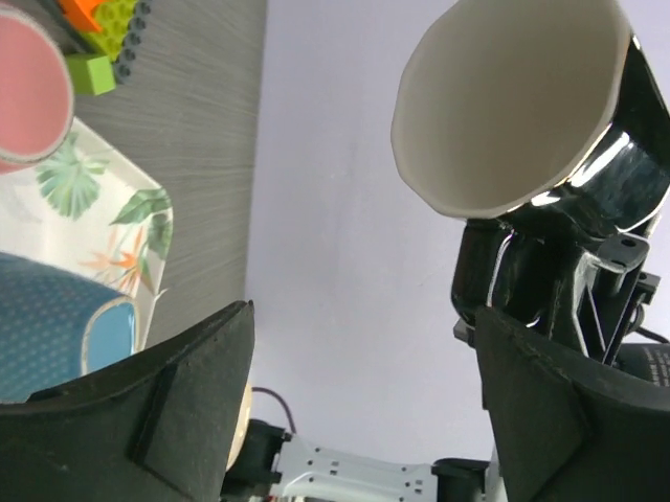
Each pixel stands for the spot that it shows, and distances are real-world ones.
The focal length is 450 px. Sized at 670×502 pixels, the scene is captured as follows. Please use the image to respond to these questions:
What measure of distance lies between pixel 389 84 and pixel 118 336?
618 mm

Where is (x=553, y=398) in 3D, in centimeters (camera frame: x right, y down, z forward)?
(4.1, 2.8, 8.0)

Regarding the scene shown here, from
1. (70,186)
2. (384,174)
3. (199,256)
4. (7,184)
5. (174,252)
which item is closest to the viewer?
(7,184)

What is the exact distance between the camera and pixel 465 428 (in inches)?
32.62

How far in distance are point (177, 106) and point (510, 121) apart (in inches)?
17.35

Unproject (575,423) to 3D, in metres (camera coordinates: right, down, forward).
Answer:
(0.040, 0.029, 0.072)

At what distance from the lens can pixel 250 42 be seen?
69.0 cm

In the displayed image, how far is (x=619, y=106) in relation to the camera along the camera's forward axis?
11.5cm

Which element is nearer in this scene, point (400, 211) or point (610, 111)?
point (610, 111)

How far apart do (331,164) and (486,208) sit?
0.653m

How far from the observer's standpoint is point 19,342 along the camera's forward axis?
226 mm

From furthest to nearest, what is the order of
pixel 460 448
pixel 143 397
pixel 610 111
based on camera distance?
pixel 460 448 > pixel 610 111 > pixel 143 397

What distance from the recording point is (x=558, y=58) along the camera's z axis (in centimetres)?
13.1

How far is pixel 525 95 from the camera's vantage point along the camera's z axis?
5.52 inches

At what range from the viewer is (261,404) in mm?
883

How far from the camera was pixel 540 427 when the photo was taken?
0.282 ft

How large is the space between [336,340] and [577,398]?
78.0 centimetres

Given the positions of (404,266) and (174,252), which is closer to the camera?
(174,252)

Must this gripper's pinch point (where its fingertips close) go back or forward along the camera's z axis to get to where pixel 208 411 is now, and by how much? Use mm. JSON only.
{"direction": "back", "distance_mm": 41}

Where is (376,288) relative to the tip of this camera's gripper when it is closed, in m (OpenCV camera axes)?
(0.066, 0.048, 0.658)

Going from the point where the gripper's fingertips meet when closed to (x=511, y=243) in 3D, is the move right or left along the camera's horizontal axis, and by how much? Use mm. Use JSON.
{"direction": "right", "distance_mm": 54}

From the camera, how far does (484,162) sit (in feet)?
0.484

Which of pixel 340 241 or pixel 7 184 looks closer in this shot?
pixel 7 184

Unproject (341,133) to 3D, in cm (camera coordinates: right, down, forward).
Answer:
(1.4, -19.8, 76.5)

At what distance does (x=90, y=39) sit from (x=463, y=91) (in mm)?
310

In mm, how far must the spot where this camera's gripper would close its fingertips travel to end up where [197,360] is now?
62

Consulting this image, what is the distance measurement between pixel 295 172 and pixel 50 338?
0.591m
